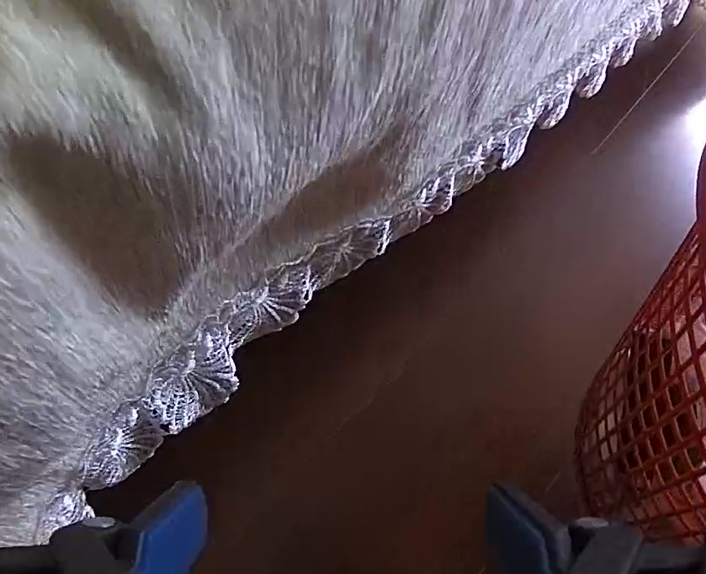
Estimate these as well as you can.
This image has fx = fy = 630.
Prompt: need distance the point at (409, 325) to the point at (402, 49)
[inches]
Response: Looks like 9.8 inches.

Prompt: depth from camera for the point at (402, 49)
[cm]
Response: Roughly 20.3 centimetres from the viewpoint.

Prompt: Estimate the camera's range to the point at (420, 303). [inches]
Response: It's 17.0 inches away.

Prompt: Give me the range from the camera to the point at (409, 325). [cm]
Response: The point at (409, 325) sits about 42.6 centimetres away.

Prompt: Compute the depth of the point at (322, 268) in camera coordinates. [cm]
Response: The camera is 33.6 centimetres from the point at (322, 268).

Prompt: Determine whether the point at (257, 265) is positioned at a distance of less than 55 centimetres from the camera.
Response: yes

